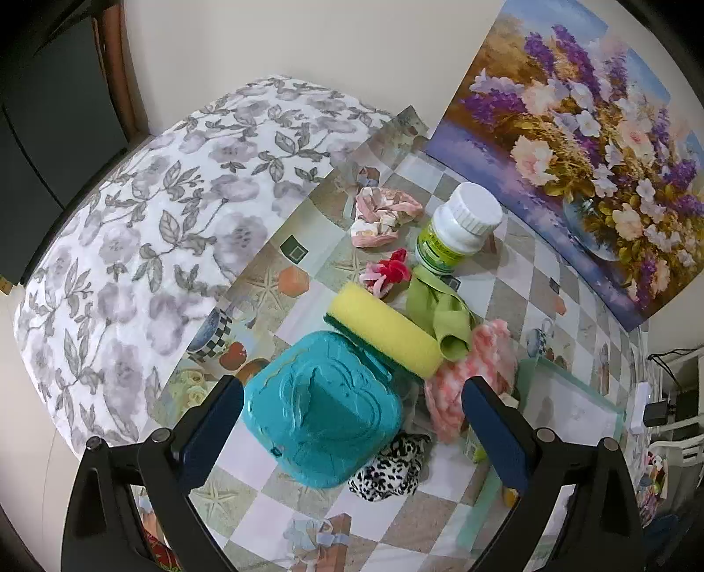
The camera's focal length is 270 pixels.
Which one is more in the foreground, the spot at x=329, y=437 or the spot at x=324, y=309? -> I'd say the spot at x=329, y=437.
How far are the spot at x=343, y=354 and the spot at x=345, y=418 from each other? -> Looks like 37 mm.
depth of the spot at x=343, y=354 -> It's roughly 154 mm from the lens.
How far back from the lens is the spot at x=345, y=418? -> The depth is 139 mm.
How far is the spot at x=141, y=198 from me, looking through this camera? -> The camera is 254 mm from the spot at x=141, y=198.
